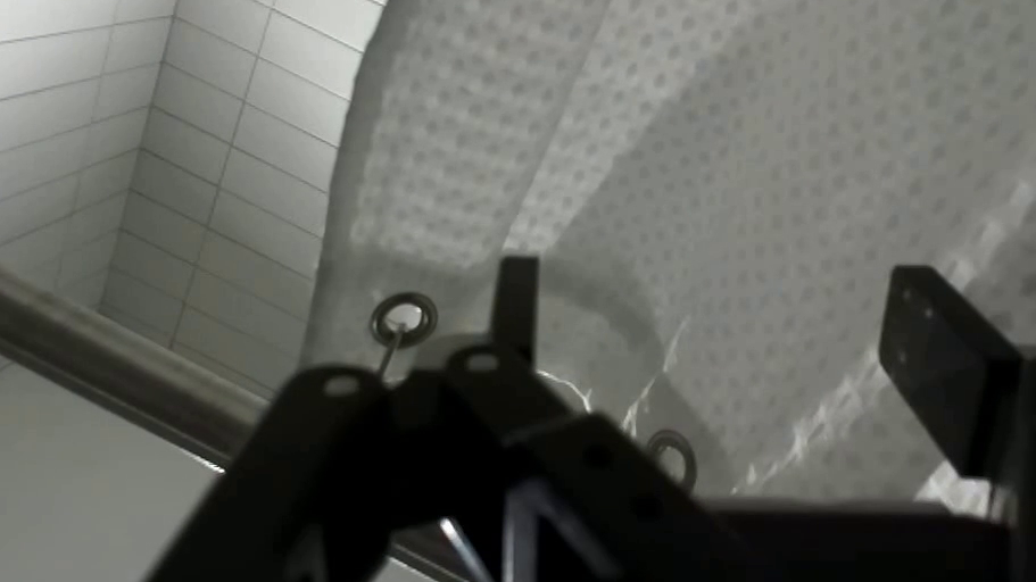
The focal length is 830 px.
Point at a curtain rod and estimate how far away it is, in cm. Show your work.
Location: (42, 306)
Opposite edges: (16, 361), (51, 294)
Size in the image = √((51 - 16)² + (361 - 294)²) = 76 px
Physical size ≈ 2.4 cm
Depth = focal length × physical size / size in the image = 830 × 2.4 / 76 = 26.2 cm
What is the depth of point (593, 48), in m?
0.235
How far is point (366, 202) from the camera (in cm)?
21.6
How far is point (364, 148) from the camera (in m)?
0.207
